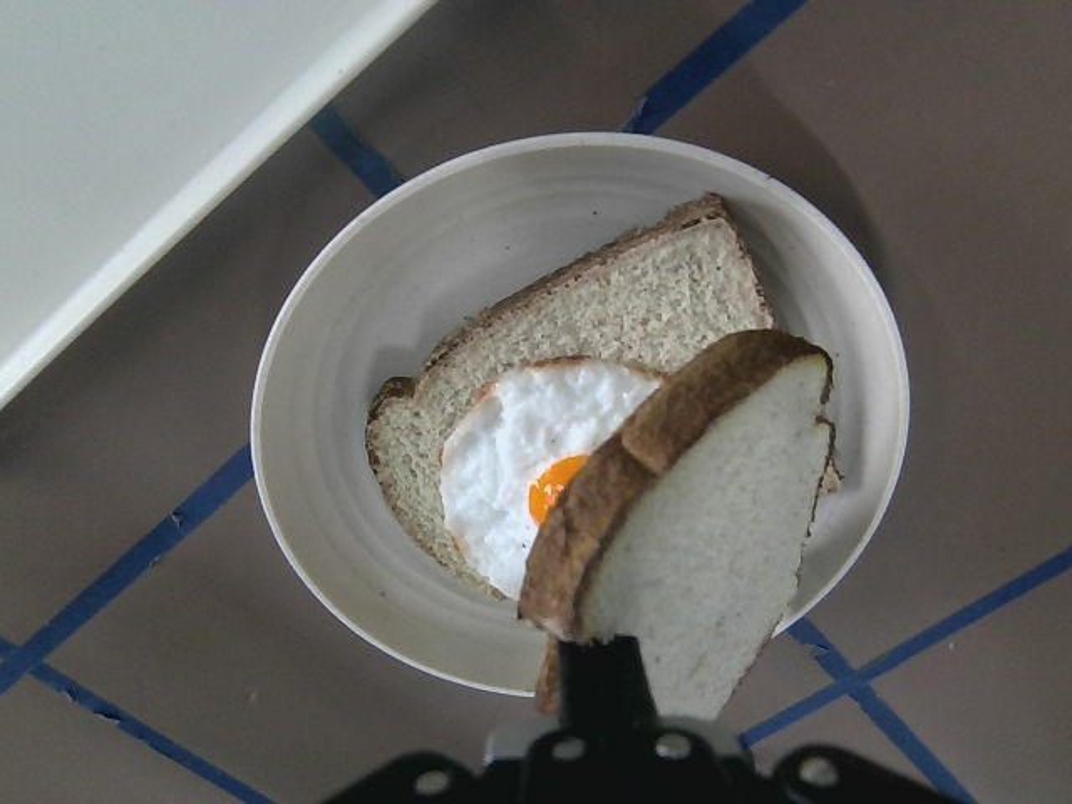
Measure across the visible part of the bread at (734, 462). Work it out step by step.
True size: about 7.0 cm
Edge pixels: (621, 632), (812, 345)
Apparent size = sqrt((812 - 621)^2 + (632 - 345)^2) = 345 px
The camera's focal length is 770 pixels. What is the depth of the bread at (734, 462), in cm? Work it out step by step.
Distance = focal length * true size / apparent size = 770 * 7.0 / 345 = 15.6 cm
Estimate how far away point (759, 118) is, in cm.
21.7
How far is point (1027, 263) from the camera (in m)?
0.241
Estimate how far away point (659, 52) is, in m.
0.208
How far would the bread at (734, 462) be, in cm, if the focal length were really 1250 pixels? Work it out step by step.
Distance = focal length * true size / apparent size = 1250 * 7.0 / 345 = 25.4 cm
